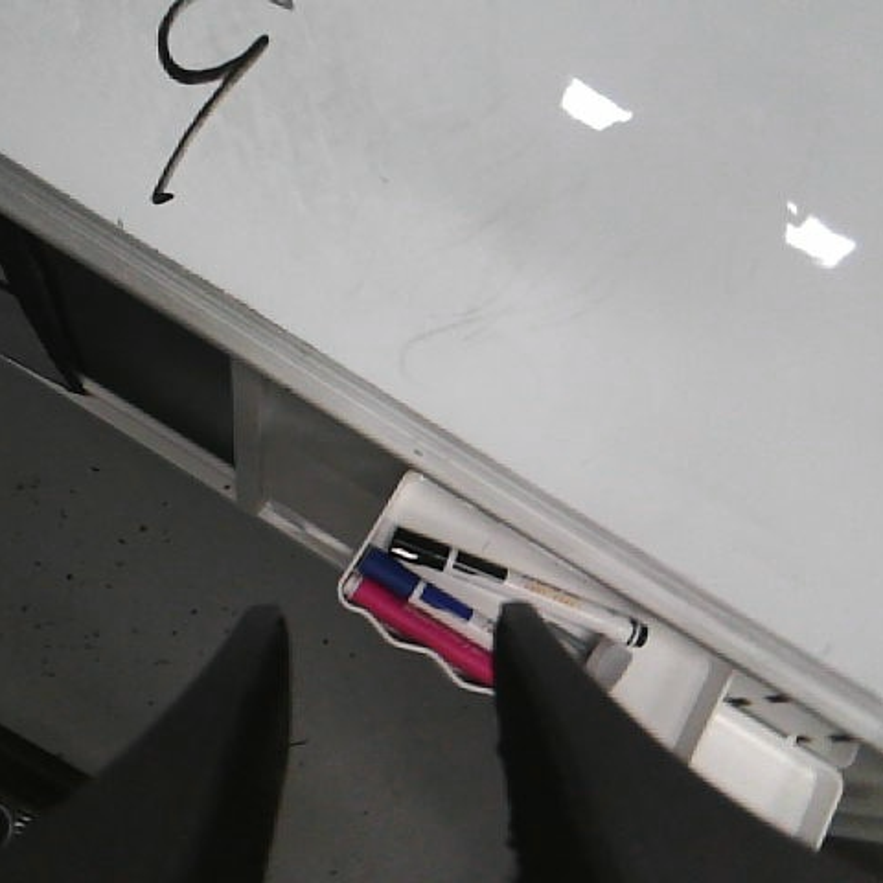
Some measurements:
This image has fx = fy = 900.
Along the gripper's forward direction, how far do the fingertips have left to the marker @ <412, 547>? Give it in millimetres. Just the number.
325

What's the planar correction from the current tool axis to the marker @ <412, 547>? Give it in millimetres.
right 10 / down 159

